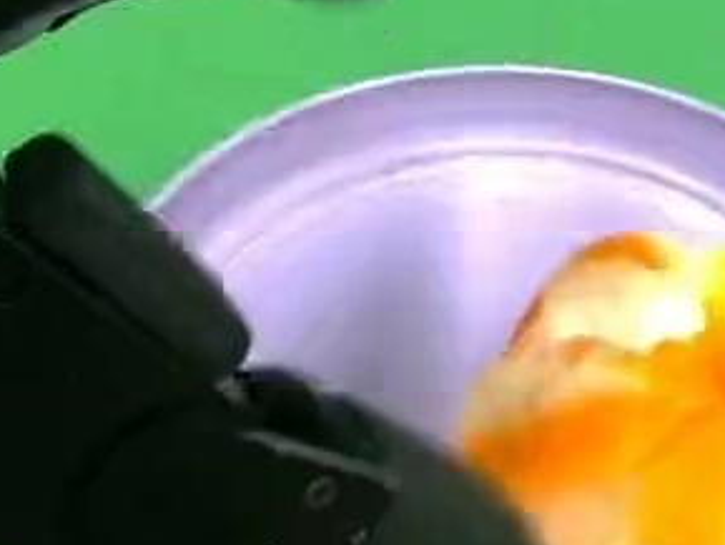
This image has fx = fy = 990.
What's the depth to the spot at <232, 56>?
31 cm.
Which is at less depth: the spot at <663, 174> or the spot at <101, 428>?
The spot at <101, 428> is the nearer one.
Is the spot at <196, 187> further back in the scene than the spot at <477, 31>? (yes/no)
no
